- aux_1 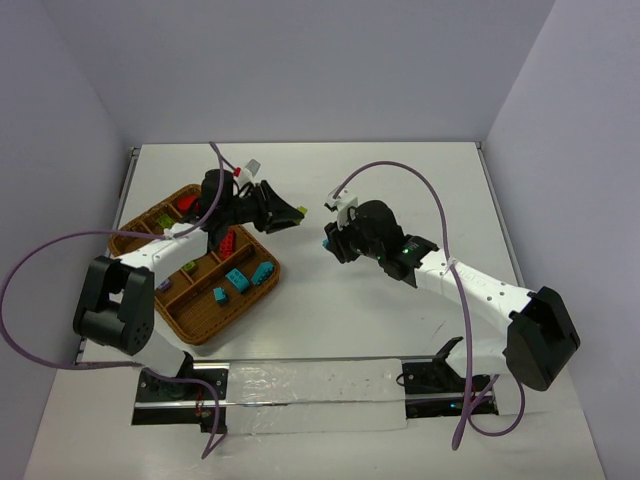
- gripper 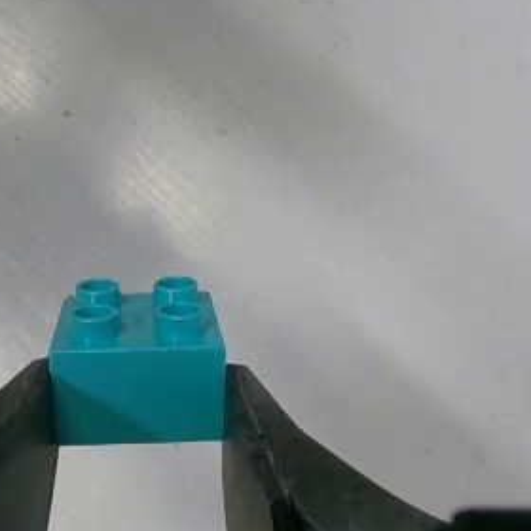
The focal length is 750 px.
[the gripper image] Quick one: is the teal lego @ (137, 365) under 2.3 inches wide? yes
